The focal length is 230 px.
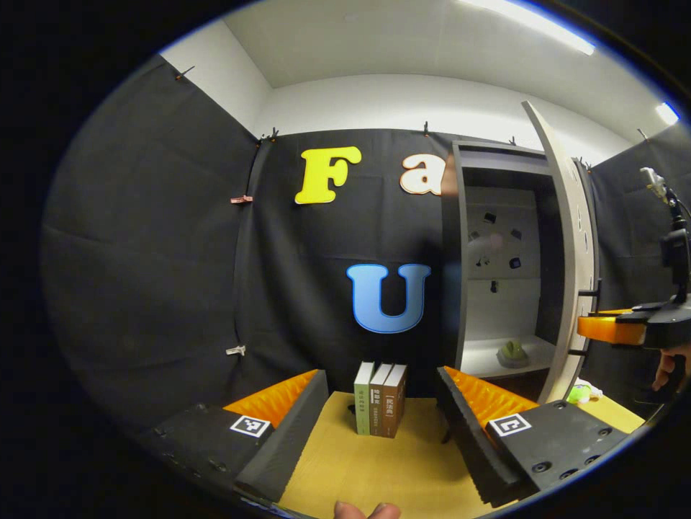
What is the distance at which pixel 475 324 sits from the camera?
2.191 ft

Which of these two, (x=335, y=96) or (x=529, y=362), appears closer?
(x=529, y=362)

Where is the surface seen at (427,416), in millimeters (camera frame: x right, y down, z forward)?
(268, 651, 613)

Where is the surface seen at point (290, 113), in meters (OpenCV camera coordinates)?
(-0.380, -1.002, 1.118)

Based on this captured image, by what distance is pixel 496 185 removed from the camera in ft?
2.132

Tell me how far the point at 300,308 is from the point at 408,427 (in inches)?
25.66

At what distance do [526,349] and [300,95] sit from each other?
1882 millimetres

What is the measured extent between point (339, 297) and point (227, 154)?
83.7 cm

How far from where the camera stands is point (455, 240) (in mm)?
514

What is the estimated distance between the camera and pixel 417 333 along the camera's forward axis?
33.16 inches

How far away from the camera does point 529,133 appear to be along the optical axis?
764mm

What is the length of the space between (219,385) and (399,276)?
0.861 meters

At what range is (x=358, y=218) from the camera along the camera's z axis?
3.051 feet

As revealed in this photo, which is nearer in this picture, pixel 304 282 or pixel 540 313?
pixel 540 313

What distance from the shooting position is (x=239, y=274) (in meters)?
0.868

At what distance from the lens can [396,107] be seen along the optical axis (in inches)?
37.91
